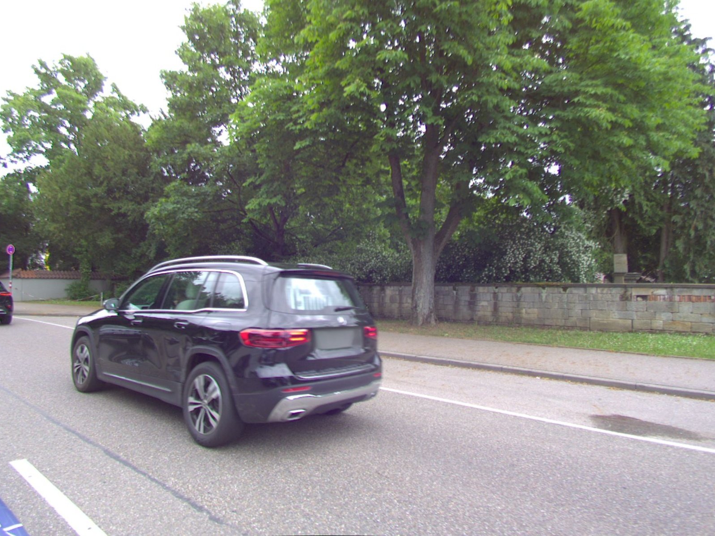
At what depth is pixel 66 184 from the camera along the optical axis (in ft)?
66.8

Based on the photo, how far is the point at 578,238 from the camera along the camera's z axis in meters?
14.2

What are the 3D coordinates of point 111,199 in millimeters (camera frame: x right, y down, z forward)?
(-12798, -3473, 22482)

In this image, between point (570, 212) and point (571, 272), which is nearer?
point (570, 212)

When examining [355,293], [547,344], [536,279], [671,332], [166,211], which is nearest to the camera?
[355,293]

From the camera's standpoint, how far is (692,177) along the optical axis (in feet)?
66.6

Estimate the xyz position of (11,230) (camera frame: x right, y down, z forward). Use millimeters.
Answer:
(-22936, -2402, 28230)

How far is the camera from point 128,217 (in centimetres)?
2279

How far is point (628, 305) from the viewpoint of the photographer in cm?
1236

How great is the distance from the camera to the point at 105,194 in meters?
21.5

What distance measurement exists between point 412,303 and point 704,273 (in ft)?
74.8

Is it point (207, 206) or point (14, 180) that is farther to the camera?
point (14, 180)

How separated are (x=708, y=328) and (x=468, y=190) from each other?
661cm

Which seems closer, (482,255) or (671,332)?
(671,332)

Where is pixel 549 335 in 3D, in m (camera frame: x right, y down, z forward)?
(4.91, 1.68, 11.77)

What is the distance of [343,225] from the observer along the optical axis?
23236 millimetres

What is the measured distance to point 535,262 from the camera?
13821 millimetres

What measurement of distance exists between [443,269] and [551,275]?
3499 mm

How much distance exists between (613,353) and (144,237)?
73.2 feet

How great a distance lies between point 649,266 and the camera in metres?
25.1

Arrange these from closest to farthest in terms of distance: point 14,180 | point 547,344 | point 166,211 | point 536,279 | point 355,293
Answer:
point 355,293, point 547,344, point 536,279, point 166,211, point 14,180

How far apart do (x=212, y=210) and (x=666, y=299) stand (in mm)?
15603

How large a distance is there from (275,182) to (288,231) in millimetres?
9431
